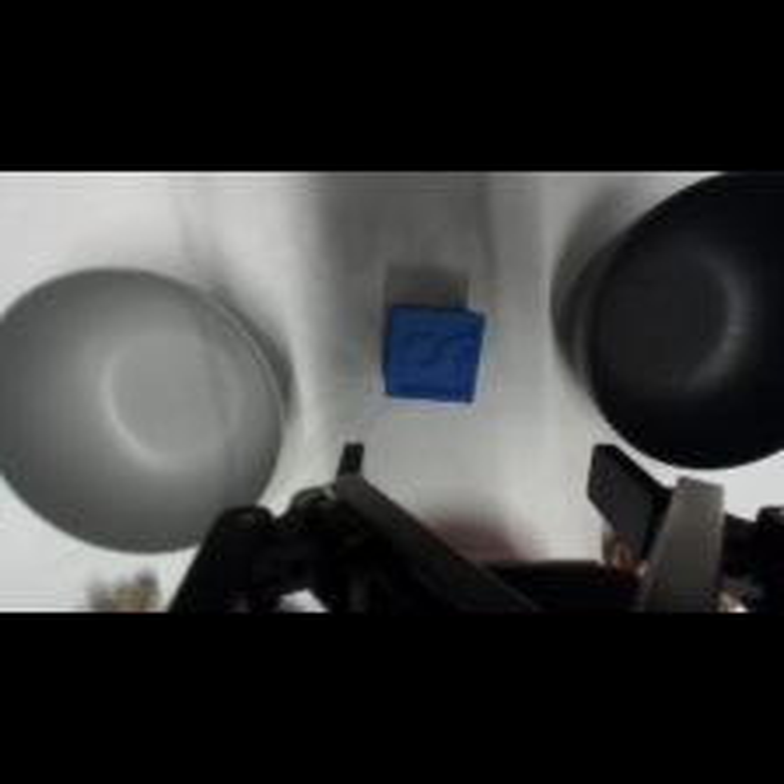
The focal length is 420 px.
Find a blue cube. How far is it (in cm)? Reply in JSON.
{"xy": [432, 355], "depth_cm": 25.9}
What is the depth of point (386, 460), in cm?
32.3
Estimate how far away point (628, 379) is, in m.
0.312
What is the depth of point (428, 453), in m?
0.324
